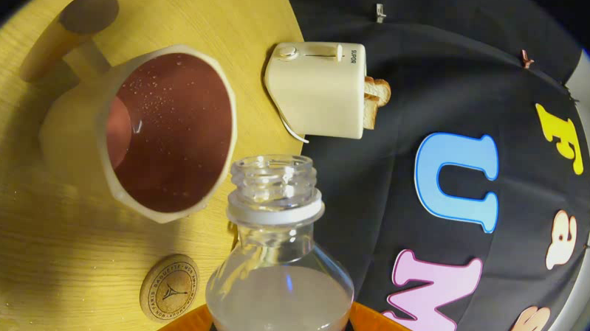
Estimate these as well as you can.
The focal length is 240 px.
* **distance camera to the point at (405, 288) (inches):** 20.8
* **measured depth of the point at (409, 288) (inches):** 20.7
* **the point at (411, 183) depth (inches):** 24.4
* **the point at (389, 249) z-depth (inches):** 22.7
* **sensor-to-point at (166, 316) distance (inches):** 7.3
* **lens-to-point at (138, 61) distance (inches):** 2.8
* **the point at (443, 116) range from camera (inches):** 26.1
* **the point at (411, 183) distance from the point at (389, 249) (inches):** 8.5
